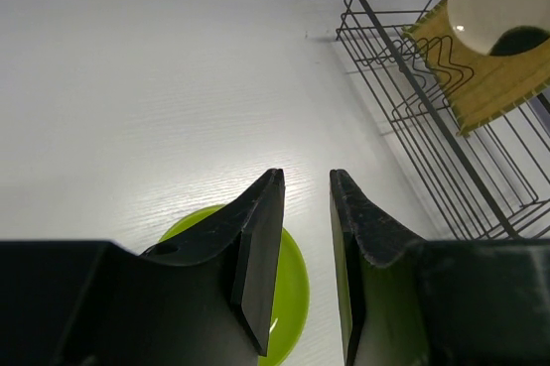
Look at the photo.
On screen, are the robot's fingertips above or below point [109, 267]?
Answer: In the photo, the robot's fingertips are above point [109, 267].
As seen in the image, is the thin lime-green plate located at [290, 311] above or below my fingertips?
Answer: The thin lime-green plate located at [290, 311] appears below the fingertips in the image.
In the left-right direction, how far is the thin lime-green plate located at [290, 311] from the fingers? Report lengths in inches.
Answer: For the thin lime-green plate located at [290, 311]: 0.9 inches left.
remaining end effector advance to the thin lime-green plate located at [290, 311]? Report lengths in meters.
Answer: 0.015 meters ahead.
